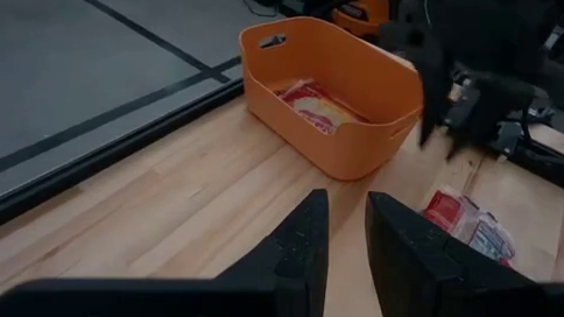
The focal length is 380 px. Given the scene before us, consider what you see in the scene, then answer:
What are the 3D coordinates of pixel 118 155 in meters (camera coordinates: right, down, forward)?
(-0.210, -0.004, 0.507)

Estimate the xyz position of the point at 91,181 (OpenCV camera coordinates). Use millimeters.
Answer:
(-230, 27, 480)

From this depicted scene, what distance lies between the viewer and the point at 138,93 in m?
2.158

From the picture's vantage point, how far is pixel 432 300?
0.061 meters

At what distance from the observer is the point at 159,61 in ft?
7.978

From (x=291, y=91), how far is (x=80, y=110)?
168.8 centimetres

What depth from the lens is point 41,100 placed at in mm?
2002

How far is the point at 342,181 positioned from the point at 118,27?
2.609 meters

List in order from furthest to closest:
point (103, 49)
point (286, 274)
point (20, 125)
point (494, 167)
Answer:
point (103, 49) > point (20, 125) > point (494, 167) > point (286, 274)

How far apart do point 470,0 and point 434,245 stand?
22.4cm

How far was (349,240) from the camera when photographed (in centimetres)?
46.1

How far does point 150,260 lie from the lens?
1.359 feet

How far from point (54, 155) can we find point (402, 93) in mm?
1675

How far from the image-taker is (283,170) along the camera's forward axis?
534 mm

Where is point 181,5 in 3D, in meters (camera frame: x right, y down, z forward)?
(-0.802, -1.229, 3.046)

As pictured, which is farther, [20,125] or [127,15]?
[127,15]

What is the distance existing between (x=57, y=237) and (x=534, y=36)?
47.5 cm

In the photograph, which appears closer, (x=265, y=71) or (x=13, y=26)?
(x=265, y=71)

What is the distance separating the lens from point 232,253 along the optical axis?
43.1 cm

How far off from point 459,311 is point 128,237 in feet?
1.408

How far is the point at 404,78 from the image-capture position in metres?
0.563

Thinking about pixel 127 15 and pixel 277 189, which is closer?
pixel 277 189

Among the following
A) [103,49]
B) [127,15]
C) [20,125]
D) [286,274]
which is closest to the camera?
[286,274]
